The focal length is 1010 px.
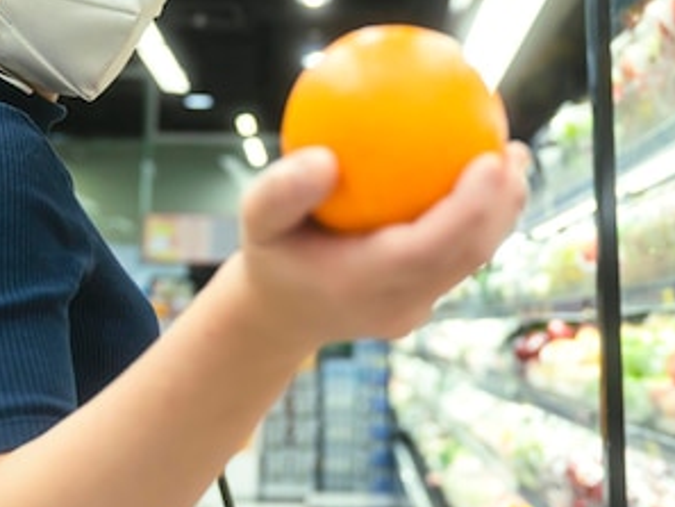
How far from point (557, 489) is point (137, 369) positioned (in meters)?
2.31

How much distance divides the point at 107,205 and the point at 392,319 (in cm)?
1306

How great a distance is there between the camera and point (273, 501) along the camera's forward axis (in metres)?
8.72

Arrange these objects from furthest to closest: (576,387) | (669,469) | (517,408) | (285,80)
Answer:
(285,80) > (517,408) > (576,387) > (669,469)

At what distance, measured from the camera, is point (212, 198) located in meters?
13.7

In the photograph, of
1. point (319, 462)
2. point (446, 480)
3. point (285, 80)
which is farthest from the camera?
point (285, 80)

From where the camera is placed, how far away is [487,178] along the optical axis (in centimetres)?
49

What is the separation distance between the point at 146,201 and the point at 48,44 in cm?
1267

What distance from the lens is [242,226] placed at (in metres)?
0.50

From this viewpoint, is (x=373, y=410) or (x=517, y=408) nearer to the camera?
(x=517, y=408)

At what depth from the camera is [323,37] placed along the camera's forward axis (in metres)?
10.7

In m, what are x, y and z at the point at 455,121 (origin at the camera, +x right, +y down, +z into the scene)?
(0.06, -0.07, 0.55)

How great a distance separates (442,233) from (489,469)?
3853 millimetres

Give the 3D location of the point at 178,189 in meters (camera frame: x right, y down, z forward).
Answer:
(-2.14, -0.86, 13.65)

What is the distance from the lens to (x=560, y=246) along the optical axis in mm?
2953

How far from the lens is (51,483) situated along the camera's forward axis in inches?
21.8

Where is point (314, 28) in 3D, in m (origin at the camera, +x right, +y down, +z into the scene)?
(-0.24, -2.35, 10.46)

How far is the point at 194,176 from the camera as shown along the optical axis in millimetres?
13754

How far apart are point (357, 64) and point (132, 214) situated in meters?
13.0

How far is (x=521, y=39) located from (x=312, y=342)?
313 centimetres

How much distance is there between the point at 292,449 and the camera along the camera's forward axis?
30.6 ft

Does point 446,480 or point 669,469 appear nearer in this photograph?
point 669,469
